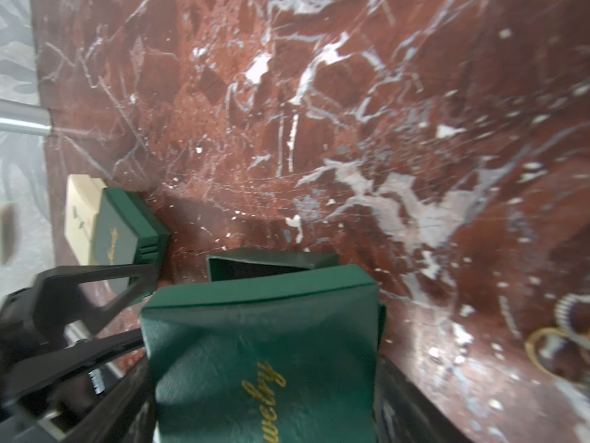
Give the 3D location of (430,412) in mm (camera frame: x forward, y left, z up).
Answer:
(71, -35, -48)

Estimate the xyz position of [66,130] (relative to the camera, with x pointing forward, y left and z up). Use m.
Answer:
(0.363, 0.374, 0.138)

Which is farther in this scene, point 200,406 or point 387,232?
point 387,232

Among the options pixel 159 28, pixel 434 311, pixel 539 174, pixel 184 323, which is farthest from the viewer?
pixel 159 28

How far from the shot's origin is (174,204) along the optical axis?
0.23 metres

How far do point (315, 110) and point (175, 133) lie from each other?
0.14 metres

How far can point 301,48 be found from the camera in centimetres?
15.2

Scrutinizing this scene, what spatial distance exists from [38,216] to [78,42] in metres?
0.40

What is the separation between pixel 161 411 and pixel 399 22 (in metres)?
0.18

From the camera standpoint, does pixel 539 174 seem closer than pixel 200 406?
No

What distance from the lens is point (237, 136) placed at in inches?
7.21

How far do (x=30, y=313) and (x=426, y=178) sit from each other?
0.25 meters

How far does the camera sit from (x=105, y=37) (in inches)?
10.62

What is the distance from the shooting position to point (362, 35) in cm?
13.5

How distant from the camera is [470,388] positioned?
12.7 cm

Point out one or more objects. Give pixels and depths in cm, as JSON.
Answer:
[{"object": "closed box", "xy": [117, 230], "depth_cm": 22.5}, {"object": "lid", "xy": [263, 325], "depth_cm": 8.4}]

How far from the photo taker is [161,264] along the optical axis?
0.802 feet

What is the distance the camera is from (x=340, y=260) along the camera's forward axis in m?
0.15
